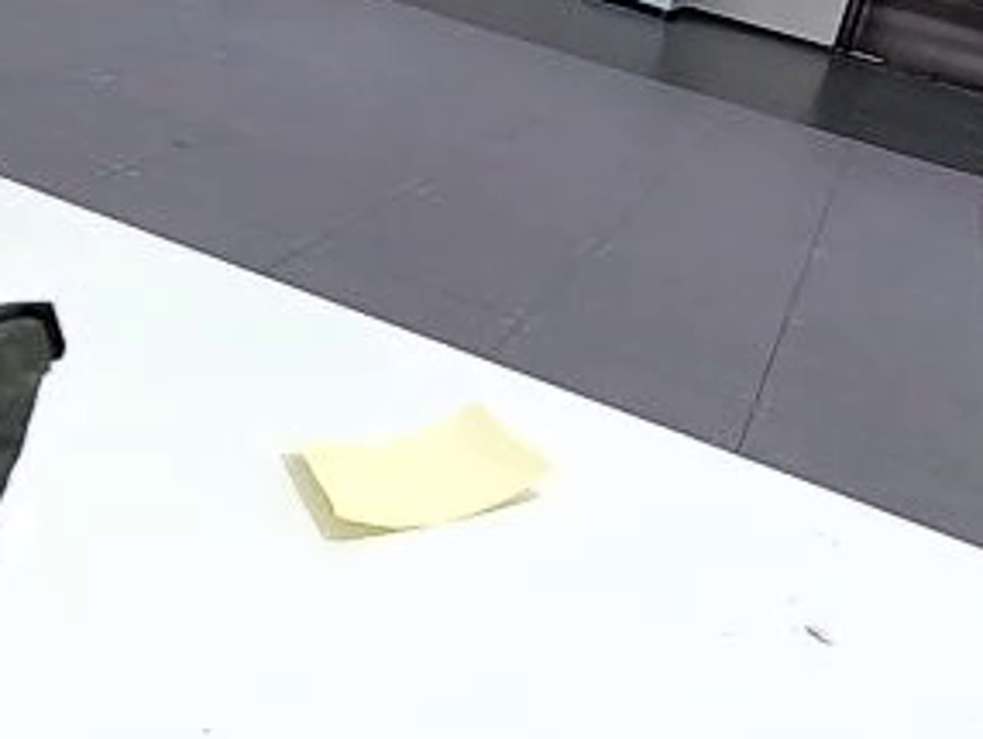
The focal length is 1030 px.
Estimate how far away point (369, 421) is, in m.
0.426
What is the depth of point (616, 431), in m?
0.466
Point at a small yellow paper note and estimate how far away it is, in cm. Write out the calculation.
Pixel: (421, 469)
Edge pixels: (305, 501), (532, 447)
Size in the image = sqrt((532 - 305)^2 + (501 - 447)^2) = 233 px
Physical size ≈ 9.2 cm
Depth = focal length * physical size / size in the image = 1030 * 9.2 / 233 = 40.7 cm
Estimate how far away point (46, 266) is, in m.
0.480
